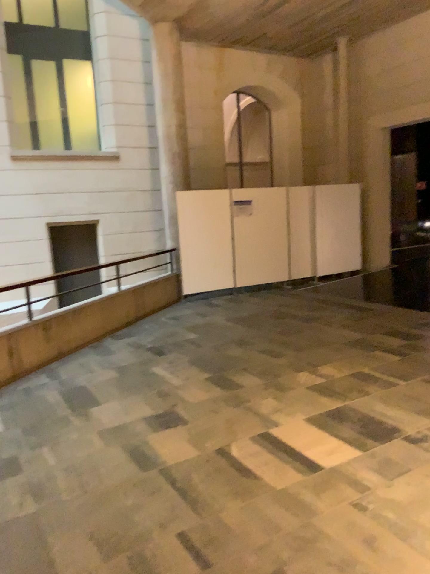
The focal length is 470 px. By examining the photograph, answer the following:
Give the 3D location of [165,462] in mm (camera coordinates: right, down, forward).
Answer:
(-319, 1121, 3012)

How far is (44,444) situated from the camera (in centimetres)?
336

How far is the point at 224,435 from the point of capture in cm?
333

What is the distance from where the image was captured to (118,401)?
4027 millimetres

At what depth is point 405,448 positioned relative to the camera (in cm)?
302

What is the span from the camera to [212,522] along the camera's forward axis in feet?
7.89

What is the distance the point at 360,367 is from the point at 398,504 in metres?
2.05

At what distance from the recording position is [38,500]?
2.70 metres

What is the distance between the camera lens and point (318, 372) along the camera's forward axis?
441cm

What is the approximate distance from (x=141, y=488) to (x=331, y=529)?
1082 mm

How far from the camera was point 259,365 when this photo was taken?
4719 millimetres

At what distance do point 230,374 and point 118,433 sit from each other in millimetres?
1386

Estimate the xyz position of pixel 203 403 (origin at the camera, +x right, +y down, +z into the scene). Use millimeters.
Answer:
(-99, 971, 3893)

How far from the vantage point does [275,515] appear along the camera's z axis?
2426 millimetres

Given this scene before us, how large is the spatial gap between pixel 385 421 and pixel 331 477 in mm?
857

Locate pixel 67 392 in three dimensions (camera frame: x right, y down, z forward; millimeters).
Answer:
(-1351, 972, 4305)
